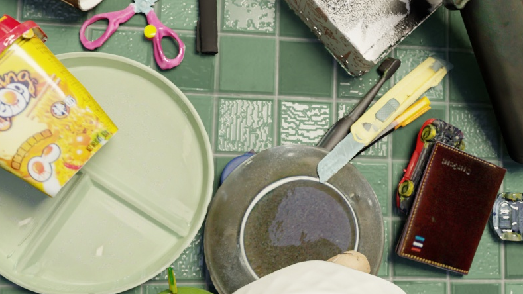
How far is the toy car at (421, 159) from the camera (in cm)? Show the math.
Edge pixels: (462, 131), (396, 207)
Physical size ≈ 10.4 cm
Apparent size = √((462 − 396)² + (207 − 131)²) = 101 px
Focal length ≈ 610 px
Depth = focal length × physical size ÷ apparent size = 610 × 10.4 ÷ 101 = 62.8 cm
